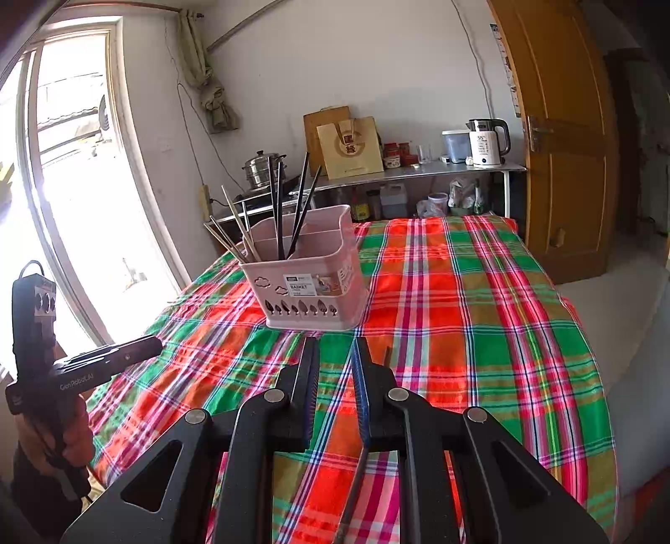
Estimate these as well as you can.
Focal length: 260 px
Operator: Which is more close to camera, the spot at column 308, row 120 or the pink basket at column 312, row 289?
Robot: The nearer one is the pink basket at column 312, row 289.
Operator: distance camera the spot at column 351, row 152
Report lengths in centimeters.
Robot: I'd say 127.4 cm.
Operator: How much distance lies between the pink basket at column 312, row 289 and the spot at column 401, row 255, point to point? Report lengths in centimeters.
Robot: The distance is about 22.7 cm.
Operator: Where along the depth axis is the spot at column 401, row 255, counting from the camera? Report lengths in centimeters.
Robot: Estimated at 47.5 cm.
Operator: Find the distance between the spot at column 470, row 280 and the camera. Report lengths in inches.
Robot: Close to 13.9 in.
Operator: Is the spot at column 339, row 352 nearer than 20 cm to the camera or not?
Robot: No.
